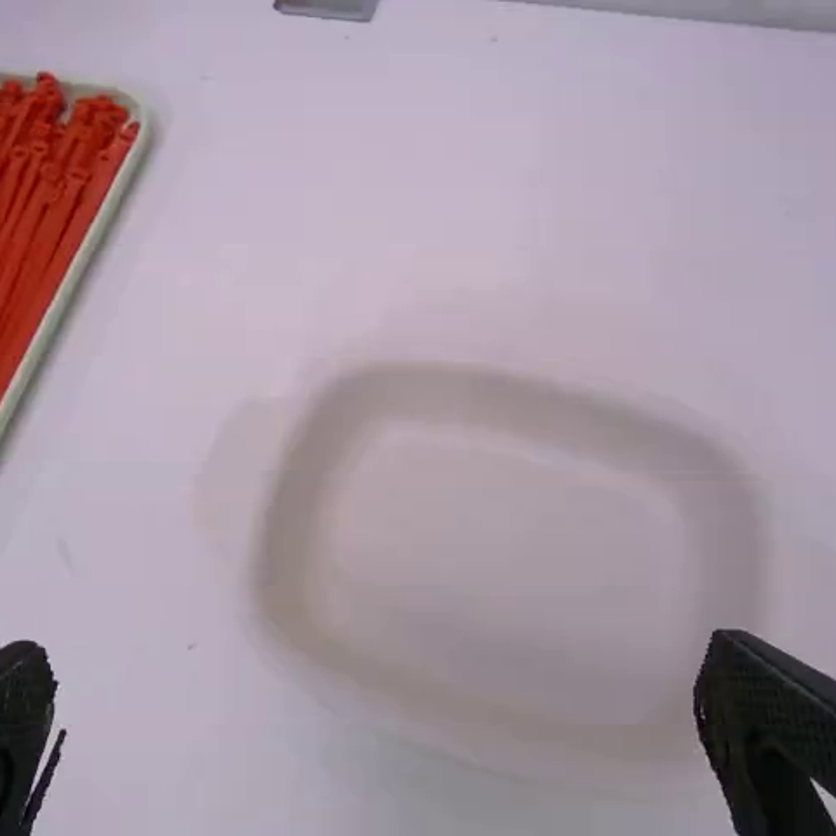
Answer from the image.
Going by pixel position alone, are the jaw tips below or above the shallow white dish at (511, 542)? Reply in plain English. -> In the frame, the jaw tips are below the shallow white dish at (511, 542).
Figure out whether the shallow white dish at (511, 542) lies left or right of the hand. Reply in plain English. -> To grasp the shallow white dish at (511, 542), the jaws have to slide right.
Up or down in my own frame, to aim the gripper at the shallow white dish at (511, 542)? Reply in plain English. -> To aim directly at the shallow white dish at (511, 542), the end effector must shift, in its own frame, down.
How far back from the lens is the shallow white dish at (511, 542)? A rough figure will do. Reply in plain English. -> The image puts the shallow white dish at (511, 542) at a depth of 29 centimetres.
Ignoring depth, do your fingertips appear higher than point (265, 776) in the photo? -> Yes.
